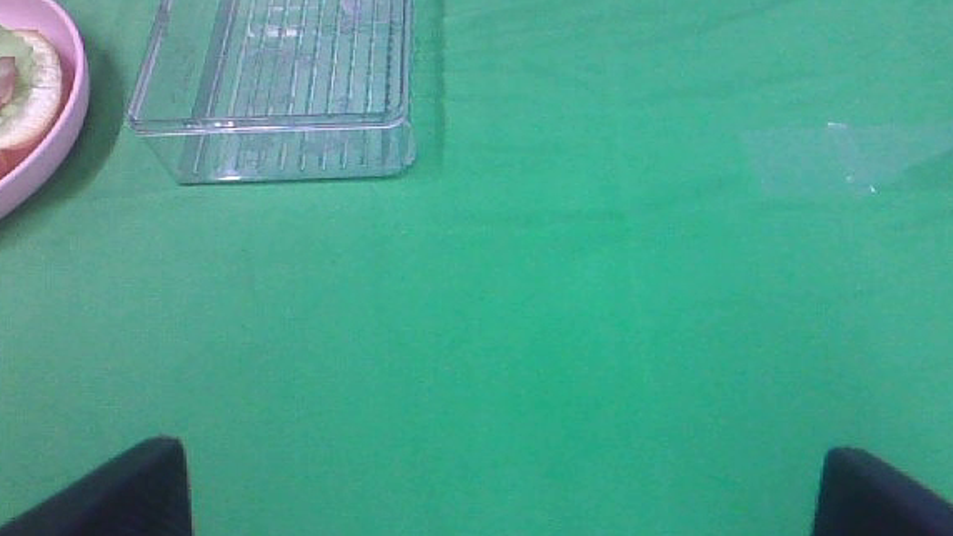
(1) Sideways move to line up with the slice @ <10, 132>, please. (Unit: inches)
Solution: It comes to 9.6 in to the left.
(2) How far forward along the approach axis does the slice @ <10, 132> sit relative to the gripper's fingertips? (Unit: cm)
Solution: That'd be 32.7 cm.
